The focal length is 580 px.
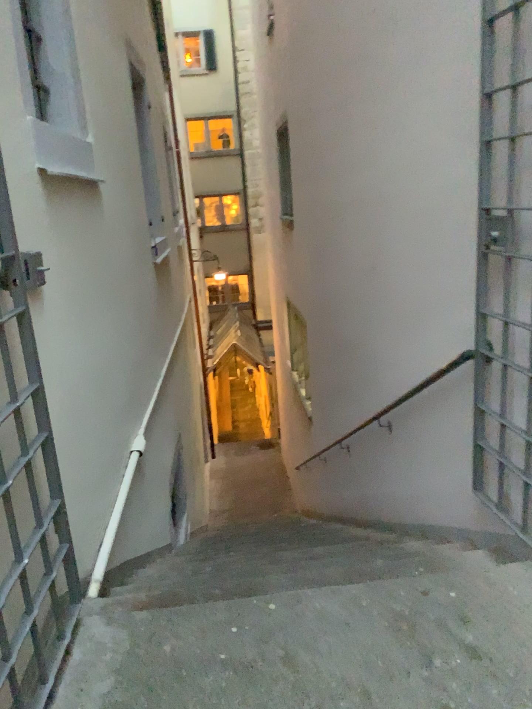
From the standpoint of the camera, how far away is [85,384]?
8.30 feet

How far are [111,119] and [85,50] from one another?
478 mm

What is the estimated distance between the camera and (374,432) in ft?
14.0

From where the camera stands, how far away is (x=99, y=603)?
6.26 feet

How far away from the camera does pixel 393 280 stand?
3.43 m

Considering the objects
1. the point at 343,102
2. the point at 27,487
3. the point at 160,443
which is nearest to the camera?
the point at 27,487

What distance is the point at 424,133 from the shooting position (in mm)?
2723

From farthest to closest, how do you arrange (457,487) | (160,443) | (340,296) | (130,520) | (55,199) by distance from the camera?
1. (340,296)
2. (160,443)
3. (130,520)
4. (457,487)
5. (55,199)

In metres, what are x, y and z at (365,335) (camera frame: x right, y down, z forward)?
(0.73, -0.08, 4.20)

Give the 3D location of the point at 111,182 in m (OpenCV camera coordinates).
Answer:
(-0.92, -0.98, 3.47)

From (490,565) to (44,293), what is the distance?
181 cm

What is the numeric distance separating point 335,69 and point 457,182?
218 centimetres

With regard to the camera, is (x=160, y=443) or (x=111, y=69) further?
(x=160, y=443)

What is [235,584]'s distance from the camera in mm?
2096

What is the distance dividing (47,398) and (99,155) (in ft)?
6.00

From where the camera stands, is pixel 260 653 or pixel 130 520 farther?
pixel 130 520

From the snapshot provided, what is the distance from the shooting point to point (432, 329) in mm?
2865

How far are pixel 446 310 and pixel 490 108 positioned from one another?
3.05 ft

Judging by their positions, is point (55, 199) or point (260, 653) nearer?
point (260, 653)

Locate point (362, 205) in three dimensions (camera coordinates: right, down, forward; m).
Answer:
(0.65, -0.95, 3.88)

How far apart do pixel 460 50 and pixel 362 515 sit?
3553 millimetres

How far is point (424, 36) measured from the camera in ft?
8.50

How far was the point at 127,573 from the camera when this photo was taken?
108 inches
